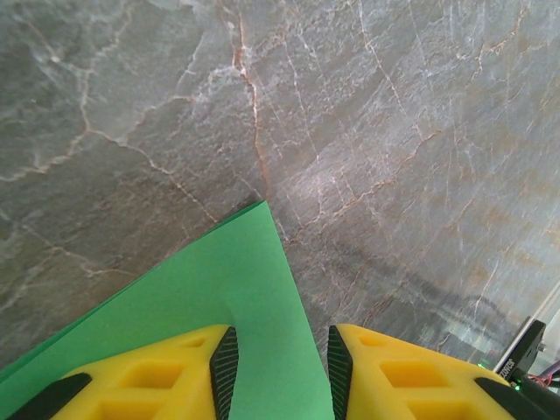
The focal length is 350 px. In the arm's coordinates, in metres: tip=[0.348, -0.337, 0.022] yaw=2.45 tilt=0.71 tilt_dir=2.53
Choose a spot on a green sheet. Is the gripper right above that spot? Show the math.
Green sheet: at (230, 277)
Going straight down, the gripper lands at: (263, 324)
Gap right in the picture ≈ -0.009 m
Gap up in the picture ≈ 0.021 m
Picture right, in the arm's axes = (cos(yaw), sin(yaw)) = (cos(2.45), sin(2.45)) = (-0.770, 0.638)
Picture up, in the arm's axes = (-sin(yaw), cos(yaw)) = (-0.638, -0.770)
Move = gap right * picture right + gap up * picture up = -0.009 * (-0.770, 0.638) + 0.021 * (-0.638, -0.770) = (-0.006, -0.022) m
New position = tip + move = (0.348, -0.337) + (-0.006, -0.022) = (0.342, -0.359) m
Length of the move = sqrt((-0.006)^2 + (-0.022)^2) = 0.023 m
Lined up (within 0.02 m)? 0.023 >= 0.02, so no
